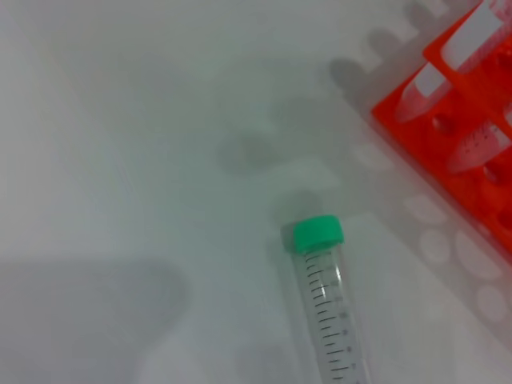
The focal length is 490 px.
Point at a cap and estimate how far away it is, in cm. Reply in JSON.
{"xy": [317, 234], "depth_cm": 19.4}
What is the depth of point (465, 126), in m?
0.237
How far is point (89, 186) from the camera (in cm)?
19.2
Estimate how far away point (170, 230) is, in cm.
19.5
